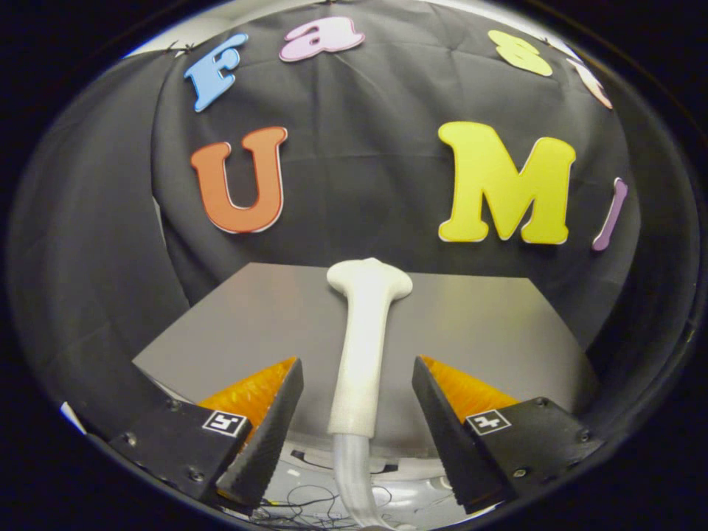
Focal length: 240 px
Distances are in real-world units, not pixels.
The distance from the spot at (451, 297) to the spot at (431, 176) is 31 cm.
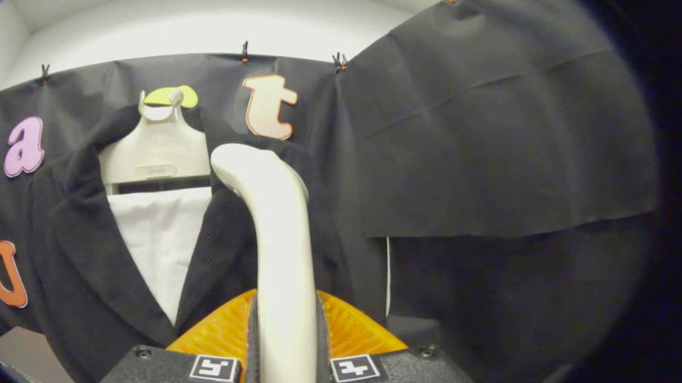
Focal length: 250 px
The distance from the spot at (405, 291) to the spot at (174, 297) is 81 cm.
